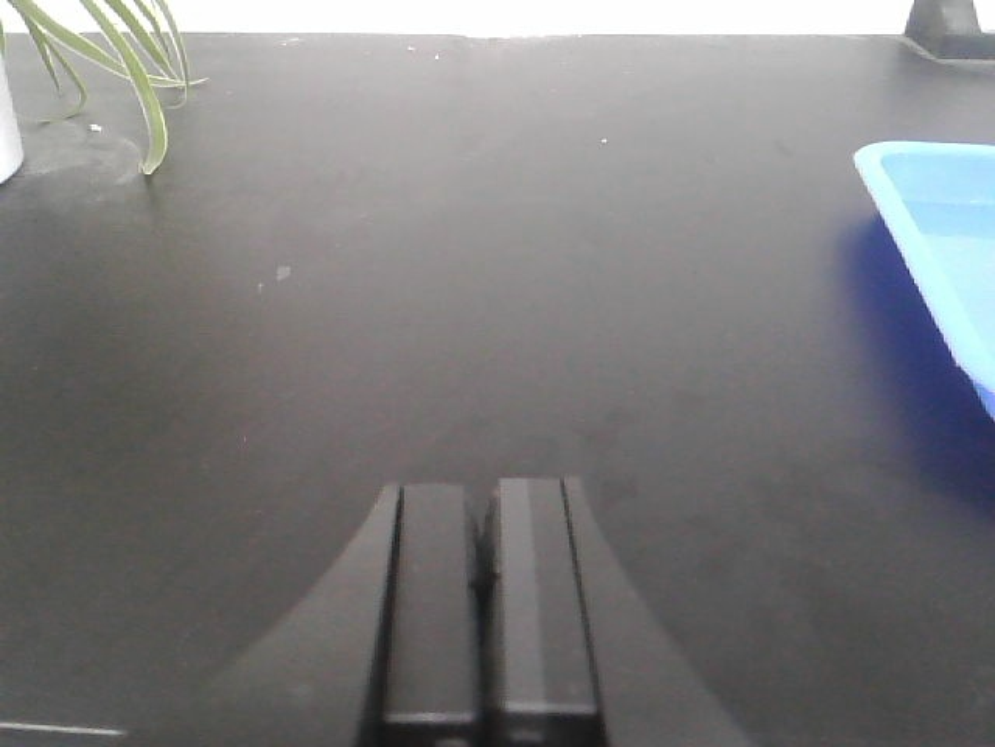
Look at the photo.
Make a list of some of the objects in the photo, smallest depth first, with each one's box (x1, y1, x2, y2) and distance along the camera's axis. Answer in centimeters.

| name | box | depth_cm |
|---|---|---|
| black plastic object | [487, 479, 603, 747] | 7.6 |
| black plastic object | [382, 486, 480, 747] | 7.9 |
| light blue plastic tray | [855, 142, 995, 419] | 46.8 |

